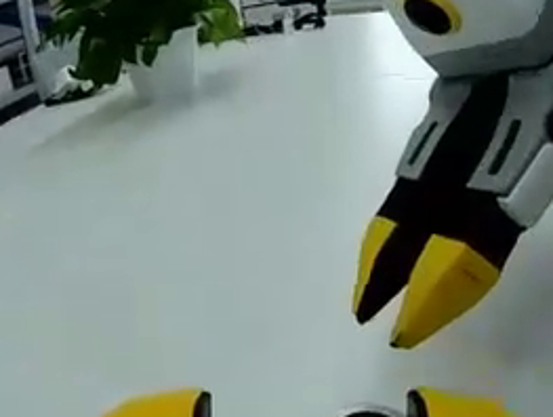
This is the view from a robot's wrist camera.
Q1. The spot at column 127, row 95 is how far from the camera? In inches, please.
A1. 36.6

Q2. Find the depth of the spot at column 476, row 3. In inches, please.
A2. 5.7

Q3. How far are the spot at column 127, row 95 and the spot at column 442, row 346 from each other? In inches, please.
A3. 35.3

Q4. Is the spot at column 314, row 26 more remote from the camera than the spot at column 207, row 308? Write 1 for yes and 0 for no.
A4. 1

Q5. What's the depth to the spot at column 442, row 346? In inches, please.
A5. 8.0

